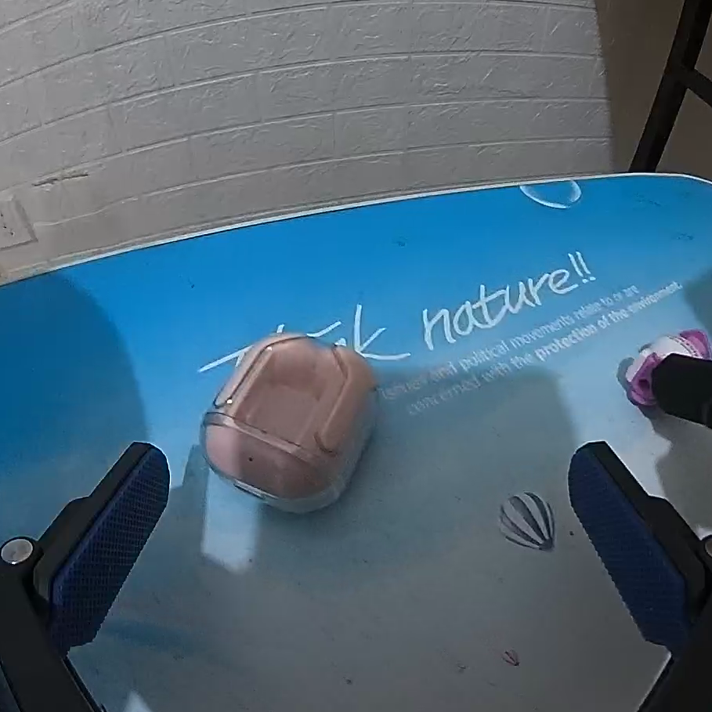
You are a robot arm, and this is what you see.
### Edge to edge, how wide is the pink case?
Approx. 3.9 cm

### Estimate how far from the lens the pink case is.
Approx. 11.4 cm

